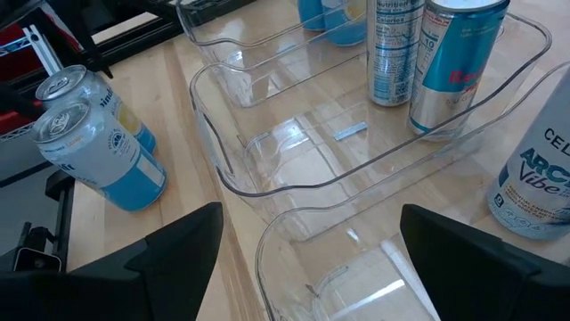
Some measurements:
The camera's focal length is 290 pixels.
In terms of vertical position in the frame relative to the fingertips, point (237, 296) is further down.
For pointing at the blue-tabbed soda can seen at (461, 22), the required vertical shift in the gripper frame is up.
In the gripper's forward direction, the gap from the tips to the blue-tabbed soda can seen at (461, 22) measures 119 millimetres.
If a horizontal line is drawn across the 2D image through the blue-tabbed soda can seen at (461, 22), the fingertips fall below it.
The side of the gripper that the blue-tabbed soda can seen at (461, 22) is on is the right.
